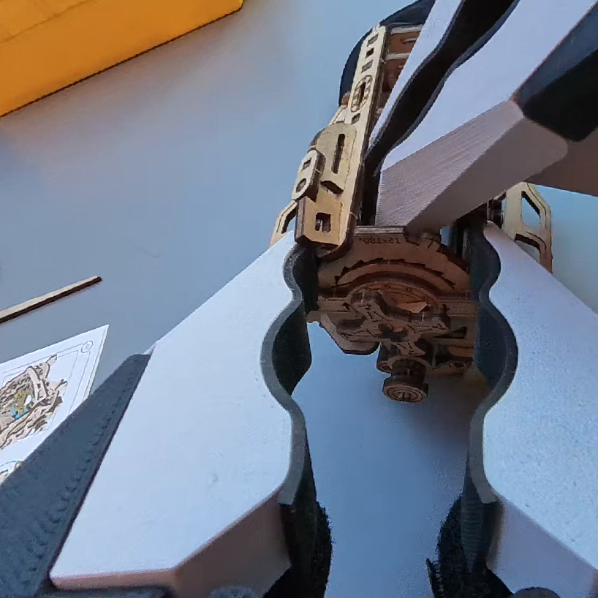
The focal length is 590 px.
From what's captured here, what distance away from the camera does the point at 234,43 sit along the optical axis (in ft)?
1.407

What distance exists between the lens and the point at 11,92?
54.6 cm

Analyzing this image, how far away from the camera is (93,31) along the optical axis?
0.488 meters

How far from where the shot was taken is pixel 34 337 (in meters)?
0.320

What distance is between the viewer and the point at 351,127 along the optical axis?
14.8 centimetres

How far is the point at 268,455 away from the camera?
7.9 cm

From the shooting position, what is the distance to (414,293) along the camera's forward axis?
5.39 inches

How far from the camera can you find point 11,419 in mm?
285

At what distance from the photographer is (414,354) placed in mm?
154
